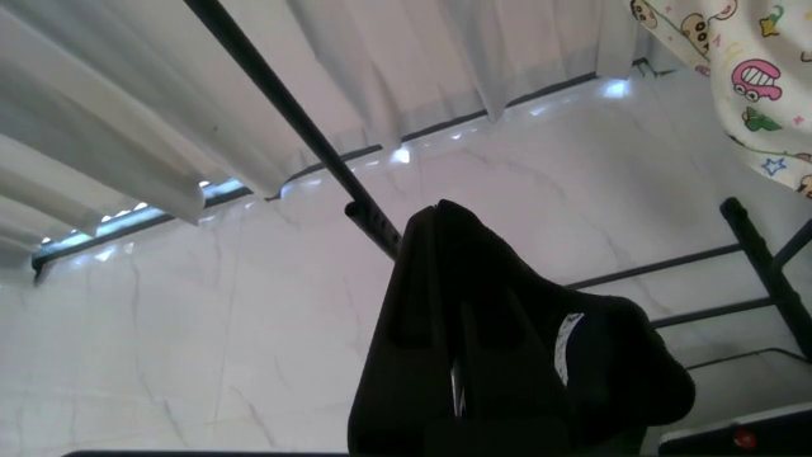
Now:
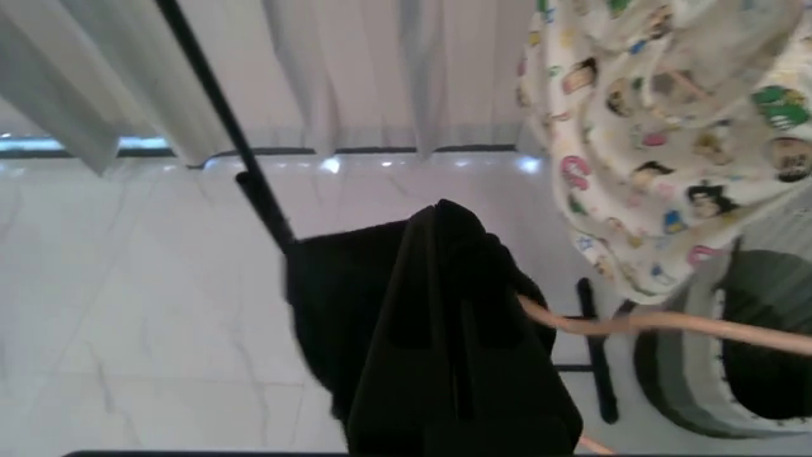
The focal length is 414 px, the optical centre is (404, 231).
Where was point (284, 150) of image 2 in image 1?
[350, 155]
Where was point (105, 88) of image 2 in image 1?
[173, 148]
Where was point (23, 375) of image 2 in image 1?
[192, 428]
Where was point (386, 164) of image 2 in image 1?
[456, 137]
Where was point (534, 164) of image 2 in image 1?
[623, 86]
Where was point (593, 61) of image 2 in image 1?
out of view
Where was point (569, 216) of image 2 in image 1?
[744, 137]
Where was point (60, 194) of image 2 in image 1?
[166, 258]
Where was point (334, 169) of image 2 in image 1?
[405, 158]
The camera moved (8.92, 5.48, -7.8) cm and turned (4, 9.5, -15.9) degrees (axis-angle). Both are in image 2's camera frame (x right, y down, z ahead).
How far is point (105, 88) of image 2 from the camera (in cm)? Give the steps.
Match in image 1: (173, 148)
Lens distortion: small
Corrected for the turn = (173, 148) rotated by (-4, -9.5, 15.9) degrees = (111, 95)
Parallax in y = 95 - 88 = 7 px, too small to triangulate
Estimated depth ~ 144.9 cm
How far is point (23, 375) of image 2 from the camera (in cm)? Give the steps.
Match in image 1: (192, 428)
Lens distortion: small
Corrected for the turn = (192, 428) rotated by (-4, -9.5, 15.9) degrees = (27, 404)
Parallax in y = 404 - 375 = 29 px
Pixels from centre = 404 - 231 = 173 px
Depth = (focal length * move down - pixels from centre * move ahead) / parallax = (414 * 5.48 - 173 * (-7.8)) / 29 = (2268.72 - (-1349.4)) / 29 = 3618.12 / 29 = 124.8 cm
